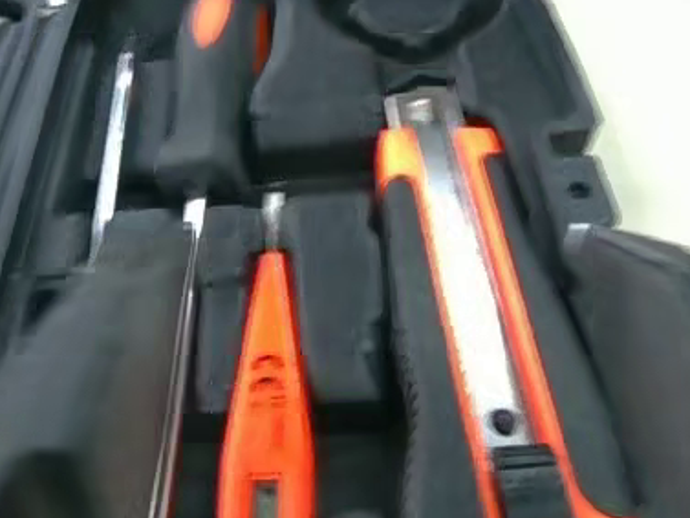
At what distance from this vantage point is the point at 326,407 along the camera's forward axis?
14.6cm

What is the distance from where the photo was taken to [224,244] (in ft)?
0.543

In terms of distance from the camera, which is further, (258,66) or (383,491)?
(258,66)

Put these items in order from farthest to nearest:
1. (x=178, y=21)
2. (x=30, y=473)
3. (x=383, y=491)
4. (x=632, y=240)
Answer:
(x=178, y=21), (x=383, y=491), (x=632, y=240), (x=30, y=473)

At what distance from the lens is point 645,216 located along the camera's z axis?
0.181 metres

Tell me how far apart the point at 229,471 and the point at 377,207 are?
0.223ft

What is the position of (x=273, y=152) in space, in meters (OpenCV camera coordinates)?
(-0.018, -0.028, 0.187)

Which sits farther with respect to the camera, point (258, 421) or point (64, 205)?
point (64, 205)

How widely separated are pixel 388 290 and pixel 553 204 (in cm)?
3.9

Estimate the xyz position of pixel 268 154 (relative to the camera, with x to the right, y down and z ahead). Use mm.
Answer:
(-20, -27, 187)

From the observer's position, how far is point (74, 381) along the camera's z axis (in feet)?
0.225

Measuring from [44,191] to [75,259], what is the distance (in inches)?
0.88

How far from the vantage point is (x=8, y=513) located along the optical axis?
64mm

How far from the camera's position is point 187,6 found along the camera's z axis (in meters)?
0.217

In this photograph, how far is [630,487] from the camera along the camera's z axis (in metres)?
0.117

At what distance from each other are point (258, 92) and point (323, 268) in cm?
5.9

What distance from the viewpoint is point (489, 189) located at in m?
0.161

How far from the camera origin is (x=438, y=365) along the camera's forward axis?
0.448 ft

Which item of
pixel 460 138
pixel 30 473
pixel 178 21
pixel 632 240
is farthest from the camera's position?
pixel 178 21

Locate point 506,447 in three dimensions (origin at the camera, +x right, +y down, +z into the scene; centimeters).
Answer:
(2.7, 3.2, 12.5)

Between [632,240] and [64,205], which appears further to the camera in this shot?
[64,205]
